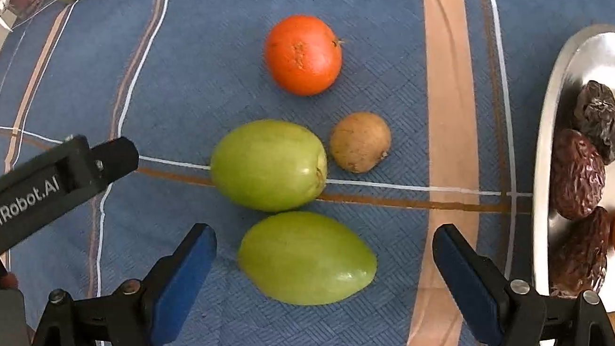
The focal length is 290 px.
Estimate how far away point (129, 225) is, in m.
0.141
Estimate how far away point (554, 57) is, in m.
0.128
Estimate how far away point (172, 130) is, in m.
0.153
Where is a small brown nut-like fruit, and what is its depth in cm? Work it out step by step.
Pixel: (361, 137)
Edges: (335, 161), (384, 121)
Apparent span = sqrt((384 - 335)^2 + (161 - 121)^2) = 63 px
Actual span ≈ 2.6 cm
Depth = focal length * actual span / apparent span = 290 * 2.6 / 63 = 12.0 cm
